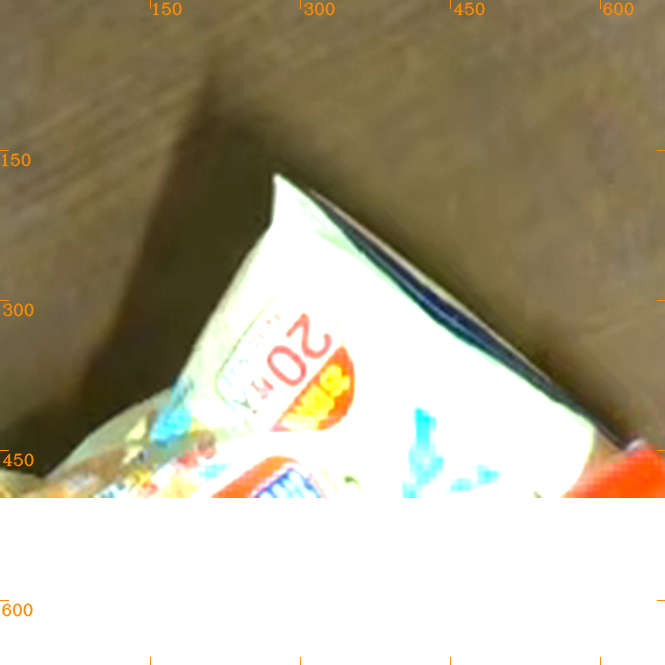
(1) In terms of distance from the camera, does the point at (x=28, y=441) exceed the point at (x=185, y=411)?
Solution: Yes.
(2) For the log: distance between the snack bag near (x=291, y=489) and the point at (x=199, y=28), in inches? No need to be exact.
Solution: About 5 inches.
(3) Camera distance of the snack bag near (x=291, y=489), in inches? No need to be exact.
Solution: About 13 inches.
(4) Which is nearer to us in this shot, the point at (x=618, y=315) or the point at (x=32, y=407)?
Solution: The point at (x=618, y=315).
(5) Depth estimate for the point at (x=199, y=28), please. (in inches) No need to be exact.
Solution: About 14 inches.
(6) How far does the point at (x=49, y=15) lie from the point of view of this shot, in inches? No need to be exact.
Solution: About 14 inches.
